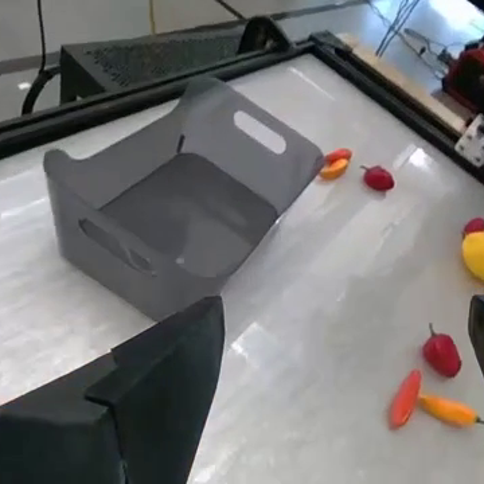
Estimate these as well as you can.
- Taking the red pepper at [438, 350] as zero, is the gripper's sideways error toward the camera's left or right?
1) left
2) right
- 1)
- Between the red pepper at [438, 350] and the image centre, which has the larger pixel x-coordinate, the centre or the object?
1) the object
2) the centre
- 1)
